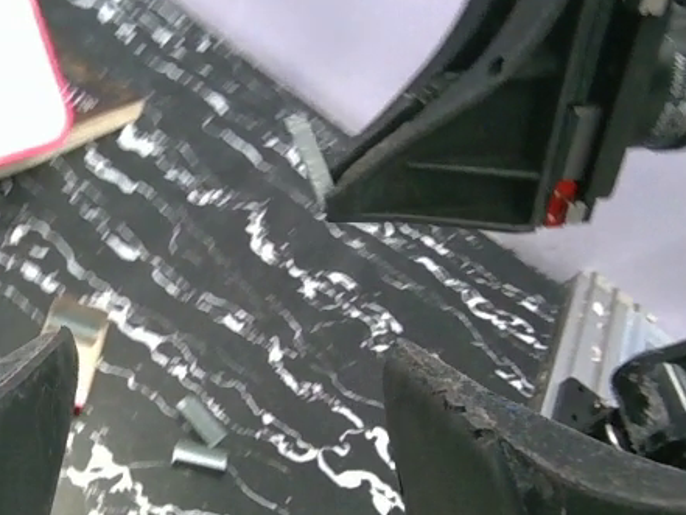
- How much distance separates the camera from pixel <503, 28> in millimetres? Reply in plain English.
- 248 mm or so.
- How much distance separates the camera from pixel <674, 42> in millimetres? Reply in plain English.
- 255 mm or so.
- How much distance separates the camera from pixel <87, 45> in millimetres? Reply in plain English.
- 637 mm or so.
